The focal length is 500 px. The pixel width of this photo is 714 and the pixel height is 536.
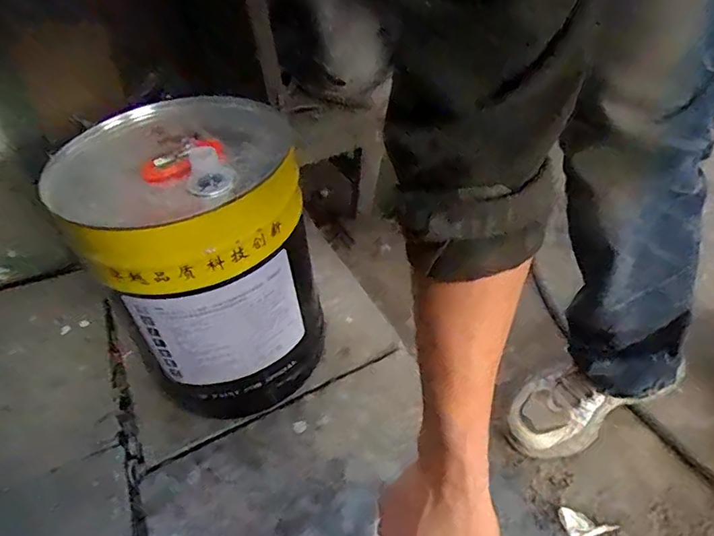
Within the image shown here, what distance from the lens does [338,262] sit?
81.8 centimetres

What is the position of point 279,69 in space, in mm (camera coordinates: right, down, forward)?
(-122, -312, 782)

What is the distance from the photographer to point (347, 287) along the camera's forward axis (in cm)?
80.6

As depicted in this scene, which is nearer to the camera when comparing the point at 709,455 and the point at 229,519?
the point at 229,519

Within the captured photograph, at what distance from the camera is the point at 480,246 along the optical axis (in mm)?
292

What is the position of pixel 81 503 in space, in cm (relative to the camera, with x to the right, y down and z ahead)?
(-32.9, 28.2, 59.5)

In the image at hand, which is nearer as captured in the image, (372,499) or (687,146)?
(687,146)

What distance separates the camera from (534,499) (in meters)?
0.619

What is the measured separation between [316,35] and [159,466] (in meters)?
0.729

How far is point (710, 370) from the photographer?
2.800 feet

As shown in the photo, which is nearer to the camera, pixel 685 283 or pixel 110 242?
pixel 110 242

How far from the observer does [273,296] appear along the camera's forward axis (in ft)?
1.872

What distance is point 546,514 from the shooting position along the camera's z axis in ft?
1.999

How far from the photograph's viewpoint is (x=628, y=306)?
537mm

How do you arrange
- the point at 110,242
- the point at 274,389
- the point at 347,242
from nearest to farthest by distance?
the point at 110,242, the point at 274,389, the point at 347,242

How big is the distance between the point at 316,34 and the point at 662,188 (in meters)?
0.654

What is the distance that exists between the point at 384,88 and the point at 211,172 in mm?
504

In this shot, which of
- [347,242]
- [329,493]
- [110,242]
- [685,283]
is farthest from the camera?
[347,242]

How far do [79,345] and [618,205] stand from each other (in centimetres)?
74.9

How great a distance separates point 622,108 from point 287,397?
51.7 cm

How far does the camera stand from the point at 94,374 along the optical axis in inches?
29.50

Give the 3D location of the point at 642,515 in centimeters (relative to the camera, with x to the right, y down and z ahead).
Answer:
(34.7, 30.0, 60.3)

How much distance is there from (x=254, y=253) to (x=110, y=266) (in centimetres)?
13.6
